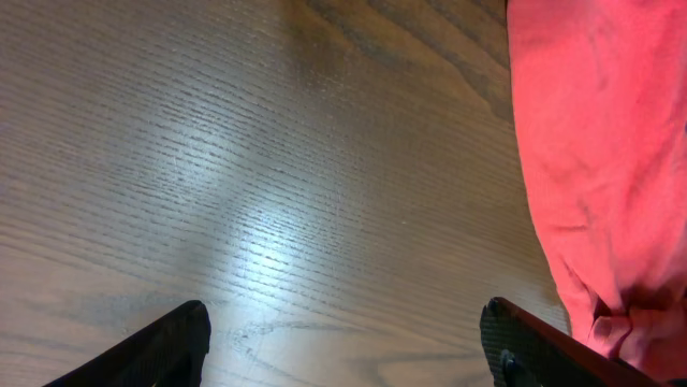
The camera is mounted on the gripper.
**Relative to the camera, is the spot at (380, 208) farther off than the spot at (663, 305)? Return a boolean.**
False

**Relative to the camera, is the spot at (538, 329) farther off than the spot at (500, 156)? Return a boolean.**
False

**Relative to the camera, is the spot at (238, 318) farther off than the spot at (447, 51)? Return a boolean.**
True

**Estimate the true distance between the spot at (663, 305) and the spot at (238, 318). Use mm.**
336 millimetres.

**What's the depth to the spot at (202, 292), in mm?**
234 millimetres.

